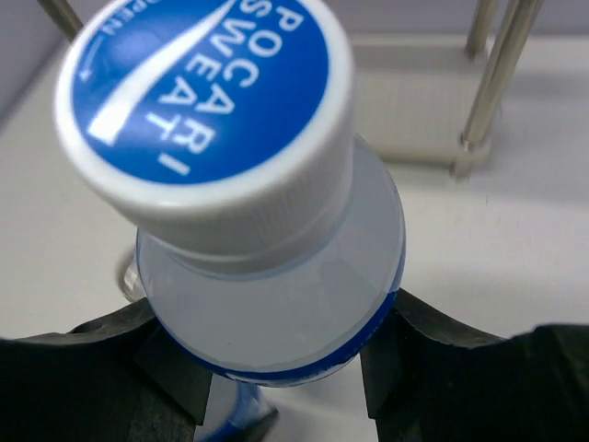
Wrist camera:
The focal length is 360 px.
Q1. Give the pixel coordinates of a shelf leg.
A1. (492, 84)

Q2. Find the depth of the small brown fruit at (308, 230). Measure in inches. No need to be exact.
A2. Not in frame.

